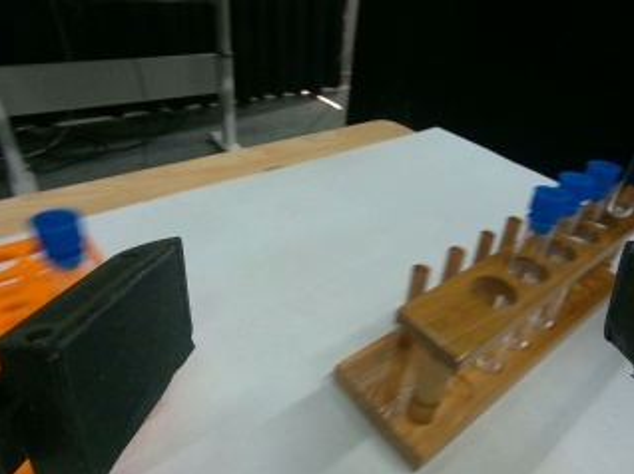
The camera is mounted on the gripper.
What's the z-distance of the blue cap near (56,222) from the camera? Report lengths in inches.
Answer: 6.1 inches
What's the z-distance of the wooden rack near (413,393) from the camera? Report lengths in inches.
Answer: 8.4 inches
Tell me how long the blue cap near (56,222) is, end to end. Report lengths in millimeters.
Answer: 21 millimeters
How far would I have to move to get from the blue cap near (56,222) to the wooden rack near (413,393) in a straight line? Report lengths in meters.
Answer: 0.170 meters
